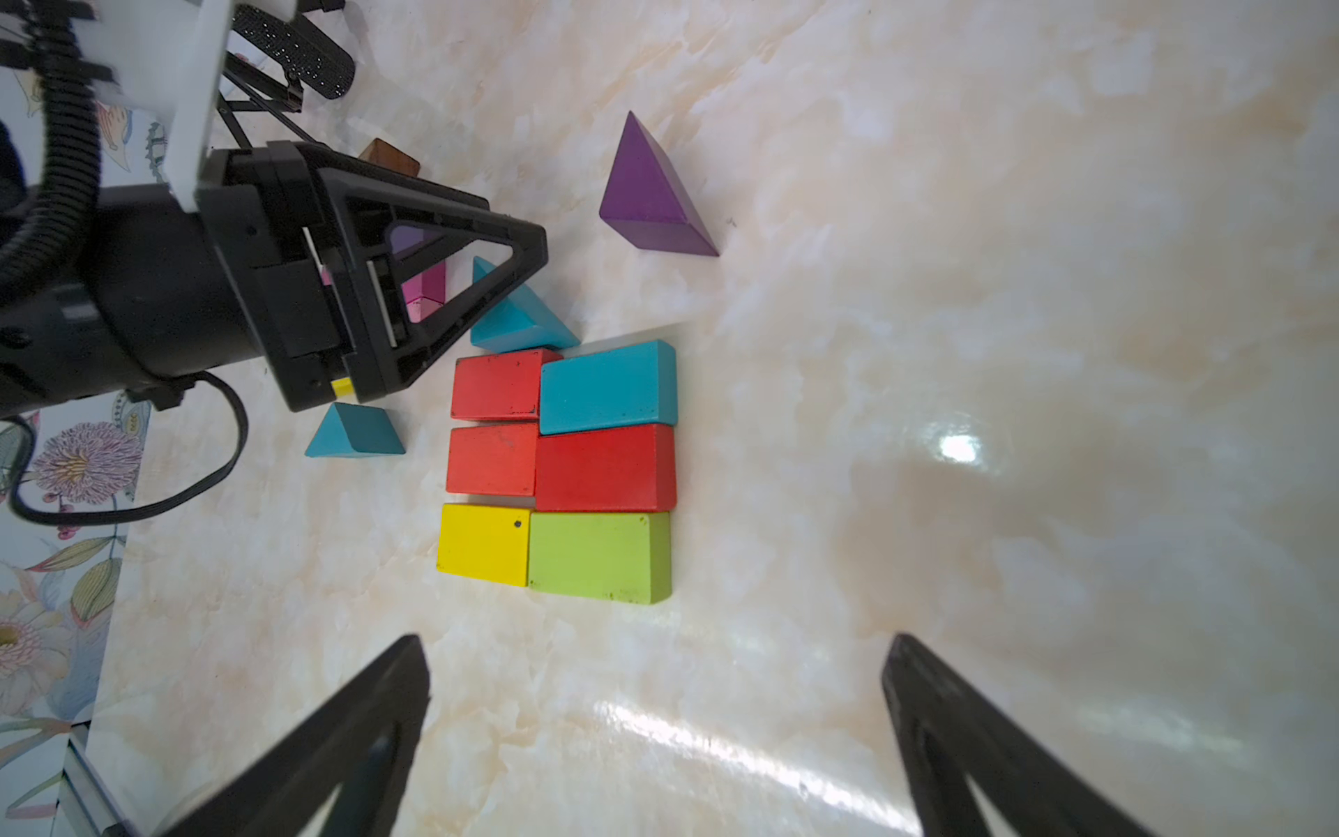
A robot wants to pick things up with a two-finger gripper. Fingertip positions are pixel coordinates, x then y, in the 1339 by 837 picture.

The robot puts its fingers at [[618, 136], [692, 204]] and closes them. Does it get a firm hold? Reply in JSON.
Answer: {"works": false, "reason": "finger_hits_object"}

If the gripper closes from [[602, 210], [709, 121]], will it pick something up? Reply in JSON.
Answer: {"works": true}

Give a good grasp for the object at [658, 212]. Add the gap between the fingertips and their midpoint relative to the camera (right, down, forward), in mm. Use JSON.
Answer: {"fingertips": [[613, 258], [709, 173]], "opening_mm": 52, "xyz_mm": [2, -72, 197]}

